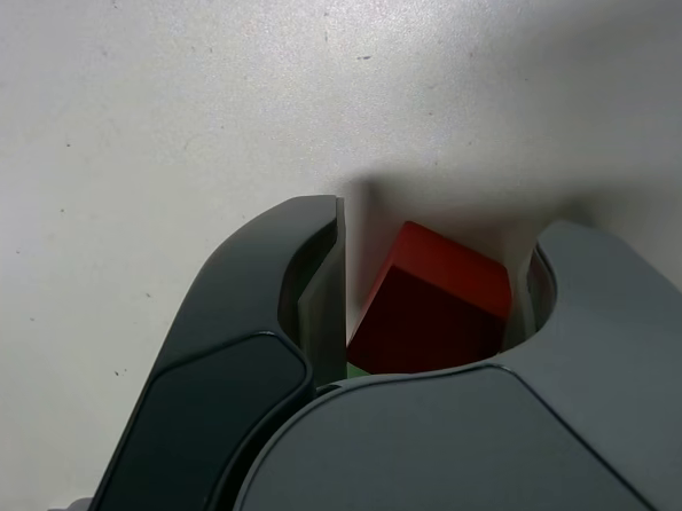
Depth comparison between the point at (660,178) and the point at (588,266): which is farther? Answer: point at (660,178)
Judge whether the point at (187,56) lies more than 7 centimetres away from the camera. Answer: yes
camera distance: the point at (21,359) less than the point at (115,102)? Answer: no
